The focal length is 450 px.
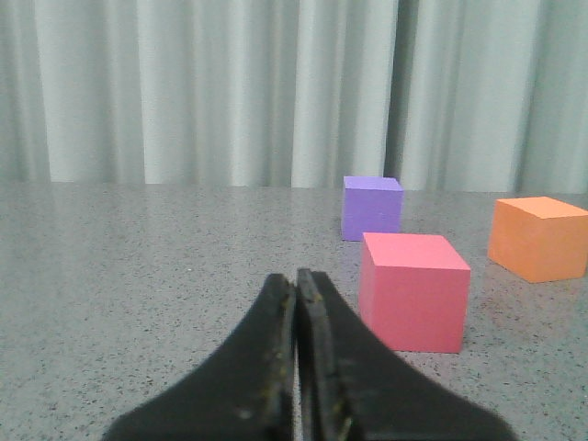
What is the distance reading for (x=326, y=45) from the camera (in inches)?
26.48

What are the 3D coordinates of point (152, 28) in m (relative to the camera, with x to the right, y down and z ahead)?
(-0.203, -0.247, 0.651)

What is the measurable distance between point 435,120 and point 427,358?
0.503m

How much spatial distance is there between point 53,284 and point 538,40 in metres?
0.713

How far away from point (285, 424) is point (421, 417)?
1.8cm

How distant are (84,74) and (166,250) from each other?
38.1 centimetres

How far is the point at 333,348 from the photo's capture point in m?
0.074

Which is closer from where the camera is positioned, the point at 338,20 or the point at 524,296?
the point at 524,296

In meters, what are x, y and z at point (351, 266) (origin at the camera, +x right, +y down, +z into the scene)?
(0.053, 0.063, 0.425)

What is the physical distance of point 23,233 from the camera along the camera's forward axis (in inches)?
19.09

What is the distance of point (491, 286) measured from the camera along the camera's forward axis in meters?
0.396

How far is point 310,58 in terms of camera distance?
66.5 centimetres

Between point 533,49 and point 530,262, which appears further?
point 533,49

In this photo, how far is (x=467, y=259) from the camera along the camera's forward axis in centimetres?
45.5

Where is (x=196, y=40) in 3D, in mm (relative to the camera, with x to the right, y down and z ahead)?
(-148, -239, 679)

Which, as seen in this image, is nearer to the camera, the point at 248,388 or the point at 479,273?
the point at 248,388

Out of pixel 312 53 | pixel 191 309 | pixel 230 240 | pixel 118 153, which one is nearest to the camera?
pixel 191 309

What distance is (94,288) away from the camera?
370 millimetres

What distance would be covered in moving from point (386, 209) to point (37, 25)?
551 mm

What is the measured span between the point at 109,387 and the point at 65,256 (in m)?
0.215

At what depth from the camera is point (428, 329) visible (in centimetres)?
29.4

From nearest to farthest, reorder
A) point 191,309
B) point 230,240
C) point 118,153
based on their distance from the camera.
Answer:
point 191,309, point 230,240, point 118,153

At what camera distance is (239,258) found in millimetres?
436
